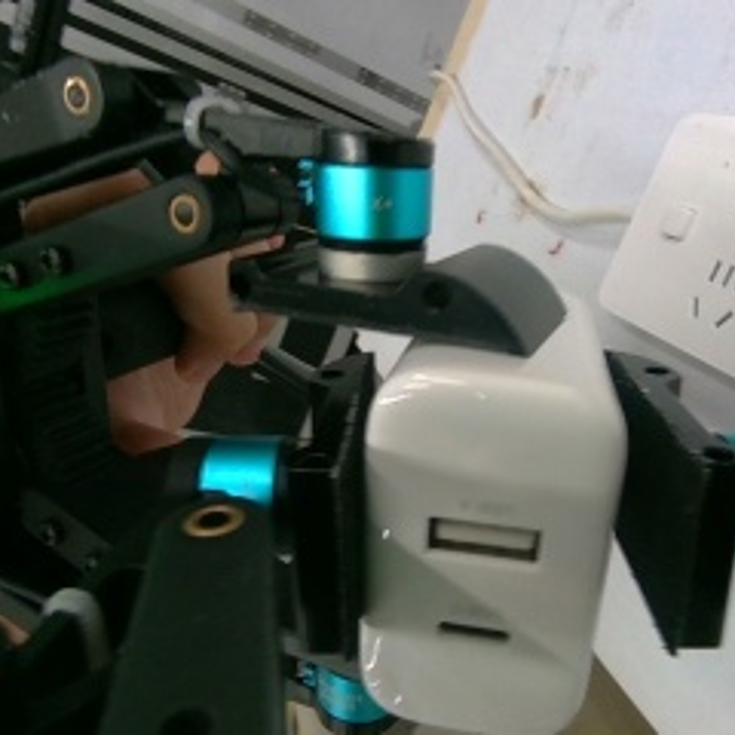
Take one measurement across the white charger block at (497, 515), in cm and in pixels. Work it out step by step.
Physical span ≈ 3.5 cm
Edges: (367, 513), (612, 517)
Span in the image = sqrt((612 - 367)^2 + (517 - 513)^2) = 245 px
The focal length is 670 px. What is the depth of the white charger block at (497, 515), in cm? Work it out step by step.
Distance from the camera = focal length * physical span / span in the image = 670 * 3.5 / 245 = 9.6 cm
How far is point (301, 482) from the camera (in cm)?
9.1
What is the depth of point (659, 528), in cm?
10.6
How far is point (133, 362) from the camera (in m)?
0.14
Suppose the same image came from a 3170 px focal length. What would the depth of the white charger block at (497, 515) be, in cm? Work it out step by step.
Distance from the camera = focal length * physical span / span in the image = 3170 * 3.5 / 245 = 45.3 cm
